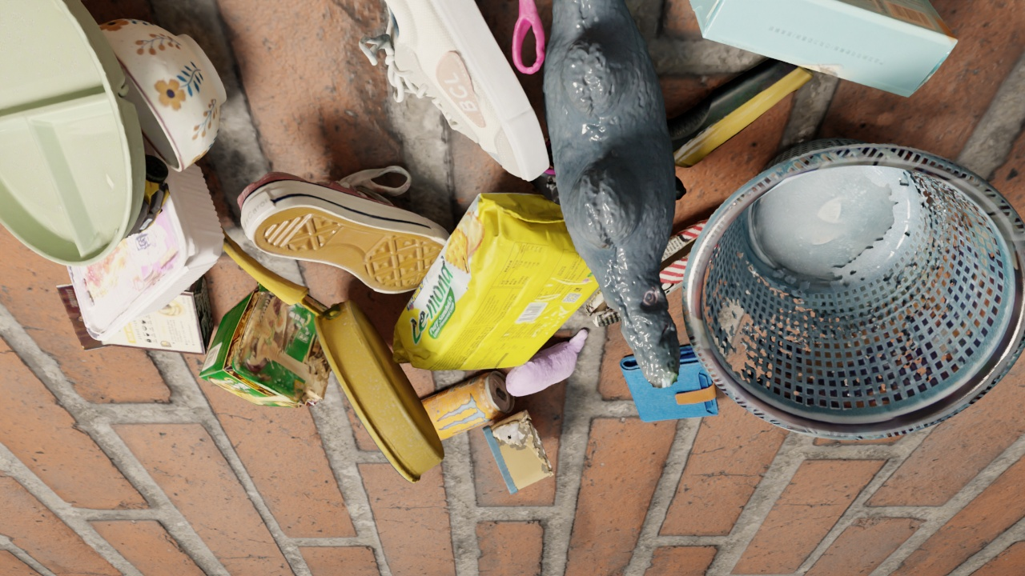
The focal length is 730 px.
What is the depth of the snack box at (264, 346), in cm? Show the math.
Opposite edges: (217, 327), (328, 382)
True span ~ 13.4 cm
Span in pixels = sqrt((328 - 217)**2 + (382 - 327)**2) = 124 px
Depth = focal length * true span / span in pixels = 730 * 13.4 / 124 = 78.9 cm
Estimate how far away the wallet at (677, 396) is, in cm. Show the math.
Opposite edges: (631, 394), (711, 379)
True span ~ 10.2 cm
Span in pixels = sqrt((711 - 631)**2 + (394 - 379)**2) = 81 px
Depth = focal length * true span / span in pixels = 730 * 10.2 / 81 = 91.9 cm
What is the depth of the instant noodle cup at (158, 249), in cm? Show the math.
Opposite edges: (83, 320), (211, 196)
True span ~ 15.9 cm
Span in pixels = sqrt((211 - 83)**2 + (320 - 196)**2) = 178 px
Depth = focal length * true span / span in pixels = 730 * 15.9 / 178 = 65.2 cm
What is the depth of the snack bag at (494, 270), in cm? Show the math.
Opposite edges: (414, 292), (596, 291)
True span ~ 17.8 cm
Span in pixels = sqrt((596 - 414)**2 + (292 - 291)**2) = 182 px
Depth = focal length * true span / span in pixels = 730 * 17.8 / 182 = 71.4 cm
